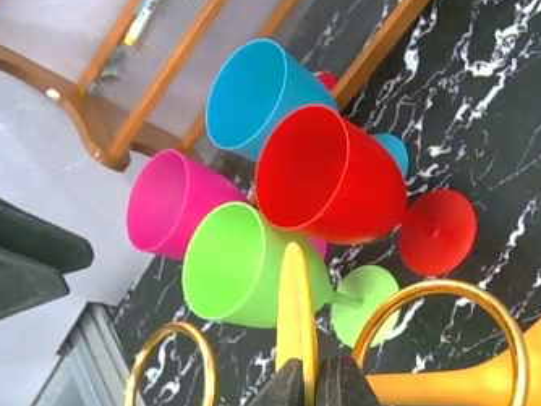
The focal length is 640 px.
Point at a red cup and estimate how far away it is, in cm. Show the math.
Pixel: (358, 209)
Edge pixels: (267, 142), (390, 229)
Size in pixels = sqrt((390 - 267)**2 + (229 - 142)**2) = 151 px
Actual size ~ 10.3 cm
Distance = focal length * actual size / size in pixels = 640 * 10.3 / 151 = 43.7 cm
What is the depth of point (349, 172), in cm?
38.0
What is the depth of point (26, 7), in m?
0.589
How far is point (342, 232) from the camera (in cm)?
41.2
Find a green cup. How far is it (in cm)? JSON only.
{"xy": [232, 259], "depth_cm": 48.0}
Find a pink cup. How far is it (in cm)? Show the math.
Pixel: (164, 206)
Edge pixels: (133, 244), (208, 169)
Size in pixels = sqrt((208 - 133)**2 + (244 - 169)**2) = 106 px
Actual size ~ 8.8 cm
Distance = focal length * actual size / size in pixels = 640 * 8.8 / 106 = 53.1 cm
